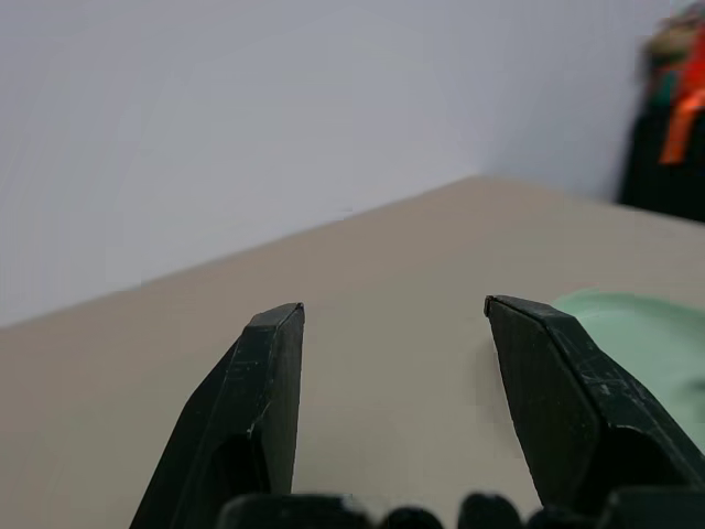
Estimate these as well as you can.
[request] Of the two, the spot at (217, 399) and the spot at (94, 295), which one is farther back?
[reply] spot at (94, 295)
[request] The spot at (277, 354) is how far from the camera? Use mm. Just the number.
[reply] 73
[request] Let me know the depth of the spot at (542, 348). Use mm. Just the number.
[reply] 76
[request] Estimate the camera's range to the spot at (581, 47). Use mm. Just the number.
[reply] 834
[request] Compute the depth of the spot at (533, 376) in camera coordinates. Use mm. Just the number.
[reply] 80
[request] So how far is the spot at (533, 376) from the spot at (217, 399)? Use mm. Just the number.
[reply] 55
